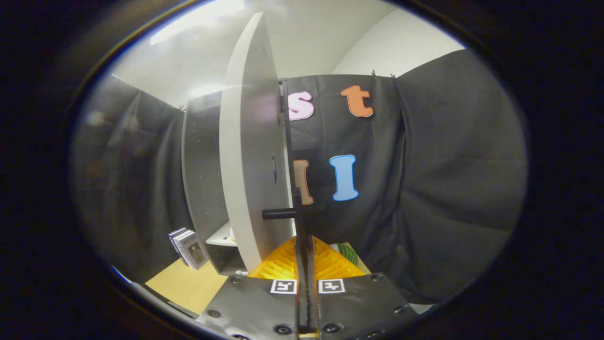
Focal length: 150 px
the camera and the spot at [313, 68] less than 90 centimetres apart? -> No
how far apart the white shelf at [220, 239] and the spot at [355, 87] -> Around 127 centimetres.
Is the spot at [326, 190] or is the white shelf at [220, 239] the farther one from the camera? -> I'd go with the spot at [326, 190].
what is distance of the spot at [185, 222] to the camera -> It's 85 centimetres away.
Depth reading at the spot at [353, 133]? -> 91 centimetres, roughly.
